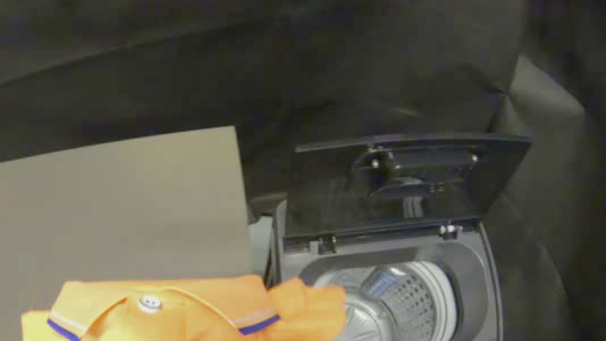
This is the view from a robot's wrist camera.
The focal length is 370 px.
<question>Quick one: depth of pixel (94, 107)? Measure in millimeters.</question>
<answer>637 millimeters</answer>
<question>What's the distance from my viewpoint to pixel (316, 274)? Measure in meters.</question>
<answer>0.547 meters</answer>
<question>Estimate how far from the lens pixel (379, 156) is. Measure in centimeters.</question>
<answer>43.4 centimeters</answer>
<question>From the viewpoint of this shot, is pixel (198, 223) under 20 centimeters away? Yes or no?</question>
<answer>no</answer>
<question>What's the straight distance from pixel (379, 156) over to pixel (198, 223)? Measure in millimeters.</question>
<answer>236 millimeters</answer>
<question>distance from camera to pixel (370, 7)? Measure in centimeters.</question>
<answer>67.4 centimeters</answer>
